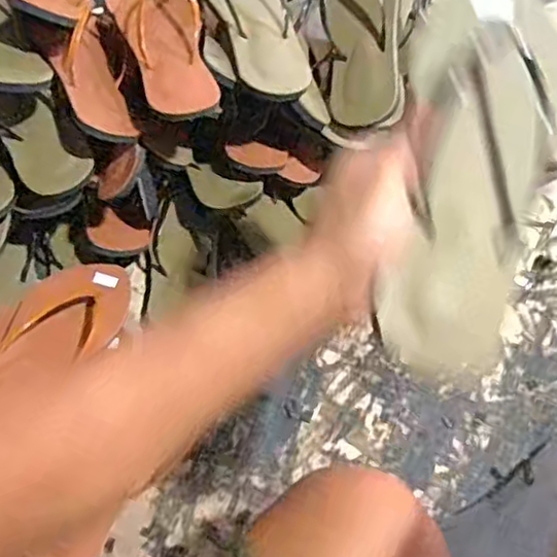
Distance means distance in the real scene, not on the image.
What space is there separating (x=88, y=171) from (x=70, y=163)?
0.076ft

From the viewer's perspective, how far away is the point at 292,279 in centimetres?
36.2

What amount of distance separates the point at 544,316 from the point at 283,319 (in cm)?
45.7

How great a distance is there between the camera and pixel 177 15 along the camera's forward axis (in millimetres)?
691

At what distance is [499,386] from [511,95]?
0.379 metres

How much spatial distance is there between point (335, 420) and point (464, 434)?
0.121m

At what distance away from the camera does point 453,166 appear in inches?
15.35

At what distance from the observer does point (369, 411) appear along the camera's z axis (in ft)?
2.216

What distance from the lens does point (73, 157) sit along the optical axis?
669 mm

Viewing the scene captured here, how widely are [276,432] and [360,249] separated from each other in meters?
0.341

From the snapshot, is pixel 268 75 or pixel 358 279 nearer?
pixel 358 279

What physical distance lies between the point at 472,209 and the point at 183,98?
1.061 ft

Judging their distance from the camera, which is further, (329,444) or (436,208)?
(329,444)

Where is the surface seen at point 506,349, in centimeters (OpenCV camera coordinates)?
(22.9, 7.0, 71.0)

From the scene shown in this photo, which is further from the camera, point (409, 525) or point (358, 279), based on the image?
point (409, 525)

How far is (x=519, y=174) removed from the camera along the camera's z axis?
0.386 metres

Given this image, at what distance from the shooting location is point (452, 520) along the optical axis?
62.3cm

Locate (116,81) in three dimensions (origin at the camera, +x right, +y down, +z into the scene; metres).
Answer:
(-0.167, -0.204, 0.681)

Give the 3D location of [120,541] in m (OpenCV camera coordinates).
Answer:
(-0.139, 0.230, 0.611)

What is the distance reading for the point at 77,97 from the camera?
0.637m

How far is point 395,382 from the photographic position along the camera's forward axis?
68.7 cm

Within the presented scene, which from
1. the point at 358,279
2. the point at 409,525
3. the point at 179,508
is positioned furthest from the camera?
the point at 179,508

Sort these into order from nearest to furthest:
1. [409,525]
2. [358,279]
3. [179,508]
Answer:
[358,279] → [409,525] → [179,508]
